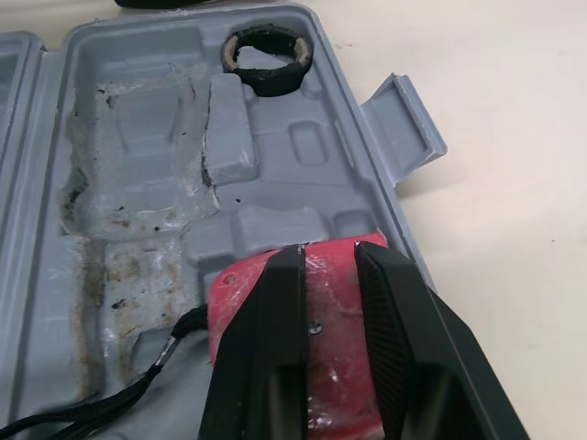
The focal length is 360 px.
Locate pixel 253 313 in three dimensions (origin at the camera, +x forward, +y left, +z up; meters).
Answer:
(0.071, 0.008, -0.018)

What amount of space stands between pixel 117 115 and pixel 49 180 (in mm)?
49

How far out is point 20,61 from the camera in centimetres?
15.9

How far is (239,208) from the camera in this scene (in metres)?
0.138

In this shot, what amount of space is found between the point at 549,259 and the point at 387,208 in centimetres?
6.7

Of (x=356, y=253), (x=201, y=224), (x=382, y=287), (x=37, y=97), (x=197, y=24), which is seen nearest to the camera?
(x=382, y=287)

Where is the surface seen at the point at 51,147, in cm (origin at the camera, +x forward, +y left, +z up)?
(13.7, 9.3, 2.9)

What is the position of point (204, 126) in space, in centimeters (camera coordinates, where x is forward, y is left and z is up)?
(16.1, 4.1, 4.3)

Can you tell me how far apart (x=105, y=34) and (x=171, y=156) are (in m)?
0.075

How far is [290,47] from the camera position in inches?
7.16

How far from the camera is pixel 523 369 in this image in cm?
11.5

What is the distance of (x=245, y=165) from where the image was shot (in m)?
0.141

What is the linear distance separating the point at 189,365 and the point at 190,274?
3.0 centimetres

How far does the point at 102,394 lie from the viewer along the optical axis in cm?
10.3

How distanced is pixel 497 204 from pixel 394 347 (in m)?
0.111

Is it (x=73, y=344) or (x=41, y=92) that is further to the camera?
(x=41, y=92)

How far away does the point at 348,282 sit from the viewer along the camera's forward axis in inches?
3.98

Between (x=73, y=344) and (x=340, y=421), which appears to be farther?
(x=73, y=344)

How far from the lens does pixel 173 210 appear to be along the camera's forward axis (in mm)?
138

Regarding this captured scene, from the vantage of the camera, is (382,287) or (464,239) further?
(464,239)

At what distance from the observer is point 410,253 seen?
0.116 metres

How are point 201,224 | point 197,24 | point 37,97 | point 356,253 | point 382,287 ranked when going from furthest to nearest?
point 197,24 > point 37,97 > point 201,224 > point 356,253 > point 382,287

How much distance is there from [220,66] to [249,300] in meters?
0.146
